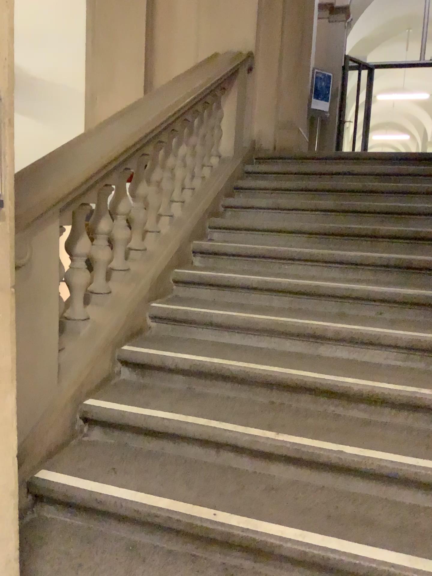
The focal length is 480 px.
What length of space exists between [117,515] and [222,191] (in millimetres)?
2739

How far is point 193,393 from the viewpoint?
2.17 m

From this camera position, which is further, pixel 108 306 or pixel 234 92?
pixel 234 92

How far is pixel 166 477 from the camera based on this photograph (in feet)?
5.84

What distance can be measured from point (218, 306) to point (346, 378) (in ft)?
2.77

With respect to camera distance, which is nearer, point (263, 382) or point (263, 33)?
point (263, 382)

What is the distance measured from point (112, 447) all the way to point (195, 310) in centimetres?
87

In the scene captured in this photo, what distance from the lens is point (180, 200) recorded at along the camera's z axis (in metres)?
3.26

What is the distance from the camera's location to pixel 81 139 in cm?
239

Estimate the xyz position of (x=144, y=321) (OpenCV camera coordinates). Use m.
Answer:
(-0.39, 0.19, 2.58)

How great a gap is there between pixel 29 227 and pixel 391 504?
1606mm

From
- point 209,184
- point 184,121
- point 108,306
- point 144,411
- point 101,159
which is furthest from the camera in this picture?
point 209,184

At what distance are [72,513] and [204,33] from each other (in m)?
4.16

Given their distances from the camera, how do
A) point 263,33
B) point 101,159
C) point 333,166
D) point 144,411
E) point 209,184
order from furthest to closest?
point 263,33, point 333,166, point 209,184, point 101,159, point 144,411

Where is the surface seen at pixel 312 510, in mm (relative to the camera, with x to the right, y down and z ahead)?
(321, 753, 1607)

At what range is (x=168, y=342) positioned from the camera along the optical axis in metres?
2.46

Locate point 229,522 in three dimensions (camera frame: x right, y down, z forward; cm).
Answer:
(4, 76, 154)

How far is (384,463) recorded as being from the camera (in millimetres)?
1678

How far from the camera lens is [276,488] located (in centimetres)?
173

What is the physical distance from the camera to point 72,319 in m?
2.26

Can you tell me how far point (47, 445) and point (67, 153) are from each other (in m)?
1.29

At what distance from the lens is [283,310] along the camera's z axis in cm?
254

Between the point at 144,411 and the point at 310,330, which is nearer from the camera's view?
the point at 144,411
